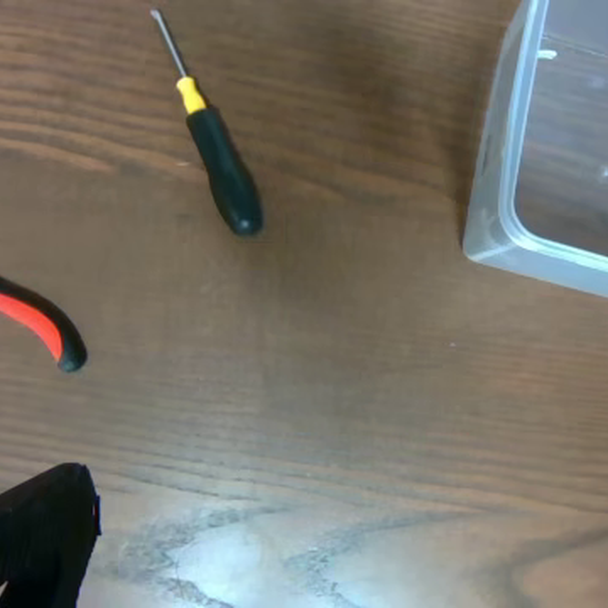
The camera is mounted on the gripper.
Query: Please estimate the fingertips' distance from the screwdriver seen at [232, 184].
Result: 25.3 cm.
